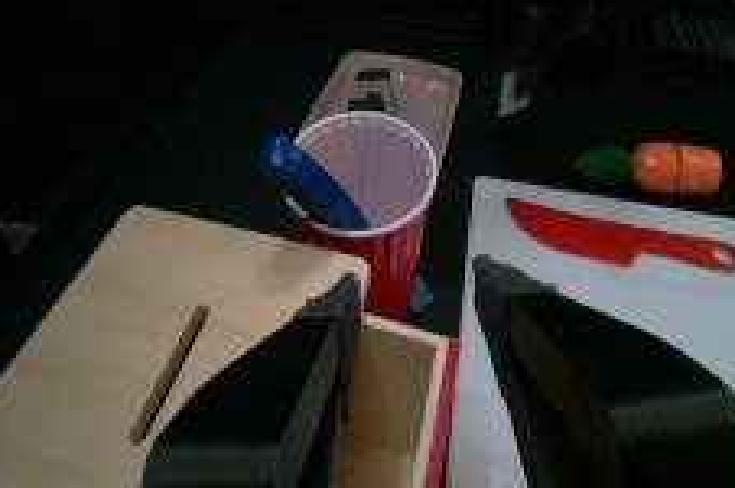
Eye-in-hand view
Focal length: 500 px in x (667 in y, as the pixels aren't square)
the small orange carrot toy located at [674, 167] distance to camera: 17.5 inches
